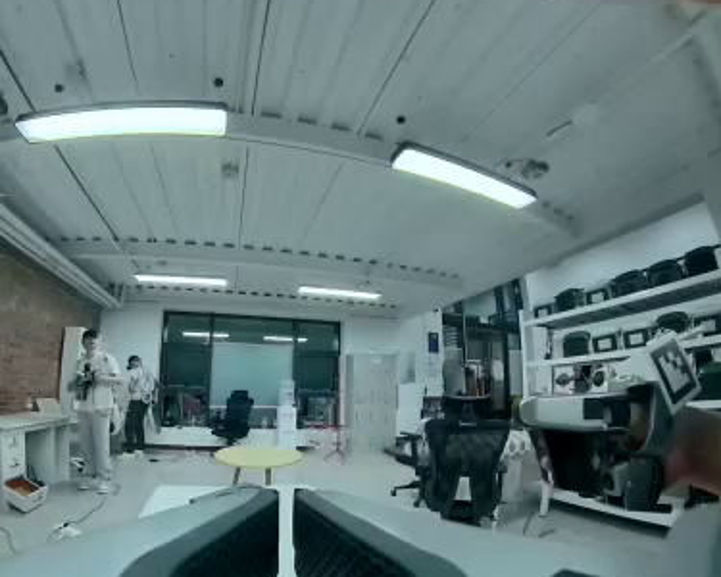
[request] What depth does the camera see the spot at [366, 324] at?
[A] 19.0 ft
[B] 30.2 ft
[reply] [A] 19.0 ft
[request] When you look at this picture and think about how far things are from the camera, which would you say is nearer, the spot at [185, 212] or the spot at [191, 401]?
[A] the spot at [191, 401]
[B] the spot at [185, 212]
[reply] [B] the spot at [185, 212]
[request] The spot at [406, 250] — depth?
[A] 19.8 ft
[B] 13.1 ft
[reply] [B] 13.1 ft
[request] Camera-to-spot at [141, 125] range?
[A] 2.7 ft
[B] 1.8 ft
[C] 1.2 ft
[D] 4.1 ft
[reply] [D] 4.1 ft
